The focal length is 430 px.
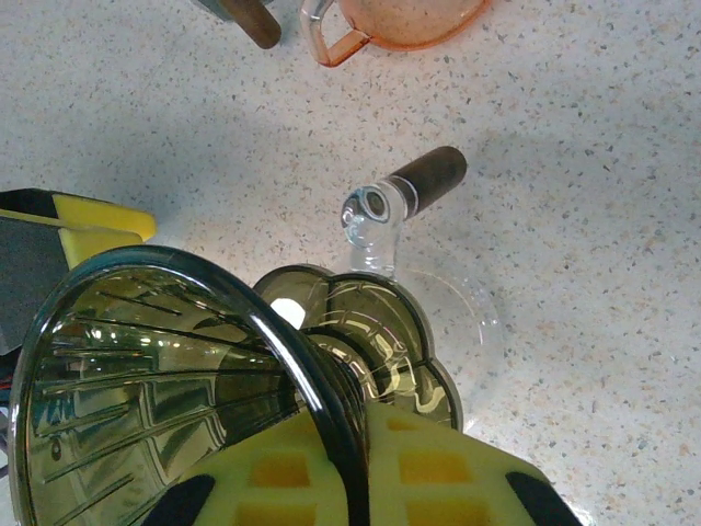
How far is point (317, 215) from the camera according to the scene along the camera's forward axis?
286 millimetres

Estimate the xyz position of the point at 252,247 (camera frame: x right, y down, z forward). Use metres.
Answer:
(-0.071, -0.015, 0.307)

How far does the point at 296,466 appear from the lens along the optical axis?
6.7 cm

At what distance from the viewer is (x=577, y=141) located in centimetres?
22.6

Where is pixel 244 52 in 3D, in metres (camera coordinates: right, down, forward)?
(-0.078, -0.158, 0.312)

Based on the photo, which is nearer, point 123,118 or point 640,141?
point 640,141

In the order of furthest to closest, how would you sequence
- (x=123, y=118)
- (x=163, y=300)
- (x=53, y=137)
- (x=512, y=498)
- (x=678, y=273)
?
(x=53, y=137)
(x=123, y=118)
(x=678, y=273)
(x=163, y=300)
(x=512, y=498)

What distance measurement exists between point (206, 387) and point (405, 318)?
6.9 cm

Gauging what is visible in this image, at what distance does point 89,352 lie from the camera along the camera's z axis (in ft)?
0.40

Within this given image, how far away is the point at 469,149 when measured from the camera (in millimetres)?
248

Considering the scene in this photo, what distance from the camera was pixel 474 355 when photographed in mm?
246

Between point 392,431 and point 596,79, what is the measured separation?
229 millimetres

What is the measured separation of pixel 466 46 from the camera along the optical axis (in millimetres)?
249

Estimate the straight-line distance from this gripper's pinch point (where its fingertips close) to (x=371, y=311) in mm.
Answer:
55

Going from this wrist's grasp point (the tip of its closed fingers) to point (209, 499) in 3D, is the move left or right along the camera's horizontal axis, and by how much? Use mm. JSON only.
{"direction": "left", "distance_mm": 20}

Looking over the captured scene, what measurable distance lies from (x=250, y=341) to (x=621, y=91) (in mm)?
221

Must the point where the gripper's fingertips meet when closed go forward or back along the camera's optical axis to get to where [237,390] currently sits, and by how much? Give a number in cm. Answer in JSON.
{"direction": "forward", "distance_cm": 5.1}

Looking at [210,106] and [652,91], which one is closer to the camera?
[652,91]

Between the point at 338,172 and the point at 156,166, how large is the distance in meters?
0.16

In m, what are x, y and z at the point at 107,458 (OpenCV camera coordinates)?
(-0.072, 0.056, 0.125)

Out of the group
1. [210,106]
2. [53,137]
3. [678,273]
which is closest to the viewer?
[678,273]

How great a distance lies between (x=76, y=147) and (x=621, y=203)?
0.43 metres

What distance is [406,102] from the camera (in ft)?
0.86

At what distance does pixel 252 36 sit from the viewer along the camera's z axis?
27.3cm

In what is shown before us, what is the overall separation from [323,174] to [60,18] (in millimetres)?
323

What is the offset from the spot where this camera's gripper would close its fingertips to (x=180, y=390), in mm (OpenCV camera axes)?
(-57, 5, 44)
